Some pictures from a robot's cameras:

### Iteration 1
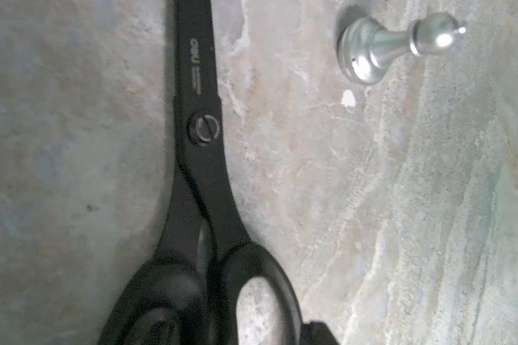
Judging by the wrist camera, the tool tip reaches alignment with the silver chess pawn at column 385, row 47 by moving up.

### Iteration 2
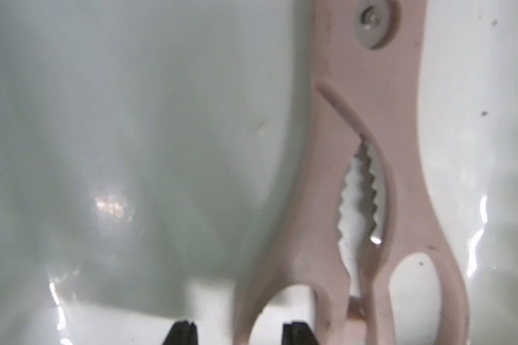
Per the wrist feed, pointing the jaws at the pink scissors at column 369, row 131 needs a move up.
